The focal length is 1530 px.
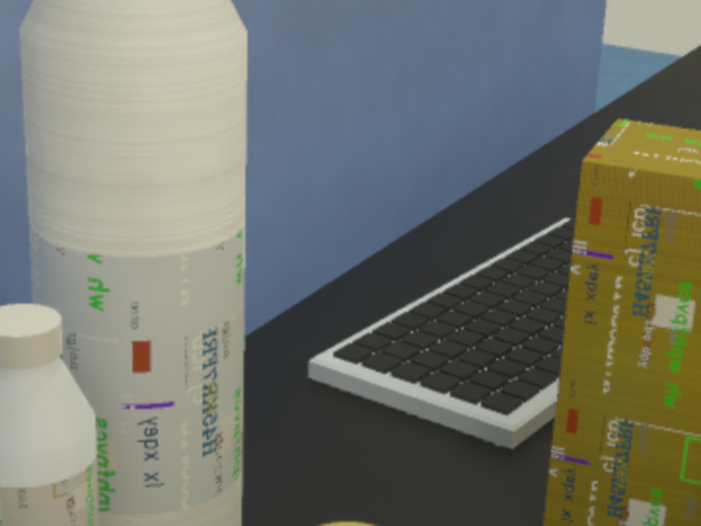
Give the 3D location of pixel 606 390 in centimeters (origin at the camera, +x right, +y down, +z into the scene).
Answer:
(11.2, 5.6, 66.2)

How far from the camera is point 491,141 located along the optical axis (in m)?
1.494

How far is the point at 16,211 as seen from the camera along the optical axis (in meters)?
0.880

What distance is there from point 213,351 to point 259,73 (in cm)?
49.3

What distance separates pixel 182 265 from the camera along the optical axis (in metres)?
0.597

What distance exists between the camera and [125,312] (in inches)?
23.55

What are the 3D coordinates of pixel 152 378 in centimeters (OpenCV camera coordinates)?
(-7.9, 4.6, 61.0)

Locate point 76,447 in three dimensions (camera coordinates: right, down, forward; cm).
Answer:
(-10.3, 6.9, 57.2)

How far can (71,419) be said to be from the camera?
0.572 m

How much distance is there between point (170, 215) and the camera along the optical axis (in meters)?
0.587

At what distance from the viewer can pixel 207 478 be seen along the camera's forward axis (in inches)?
25.21

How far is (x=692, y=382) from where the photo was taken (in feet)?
2.119

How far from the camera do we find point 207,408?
628 mm
